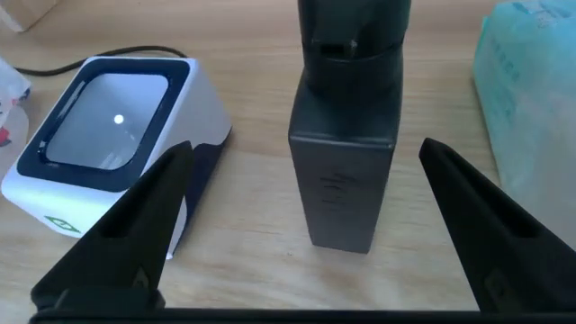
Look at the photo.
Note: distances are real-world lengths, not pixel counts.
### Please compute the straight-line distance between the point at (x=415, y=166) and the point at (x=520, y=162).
5.9 cm.

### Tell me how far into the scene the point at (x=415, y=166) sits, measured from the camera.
20.7 cm.

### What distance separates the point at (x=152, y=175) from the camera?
9.4 cm.

